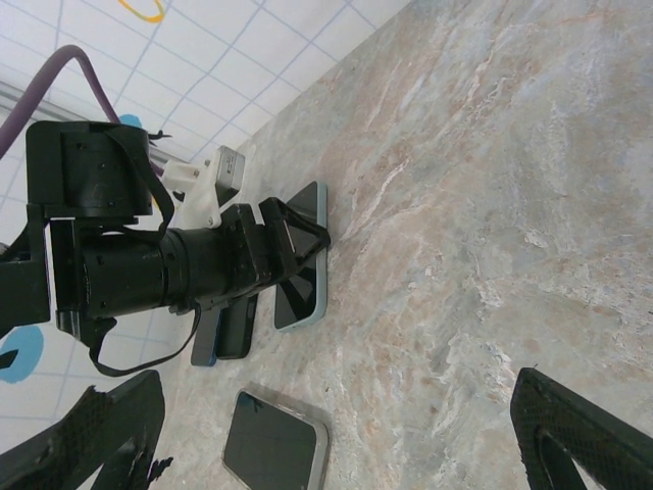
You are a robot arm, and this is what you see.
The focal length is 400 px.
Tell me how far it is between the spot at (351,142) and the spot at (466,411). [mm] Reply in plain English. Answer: The spot at (466,411) lies at a distance from the spot at (351,142) of about 277 mm.
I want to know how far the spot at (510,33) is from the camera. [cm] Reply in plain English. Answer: From the viewpoint of this photo, the spot at (510,33) is 28.5 cm away.
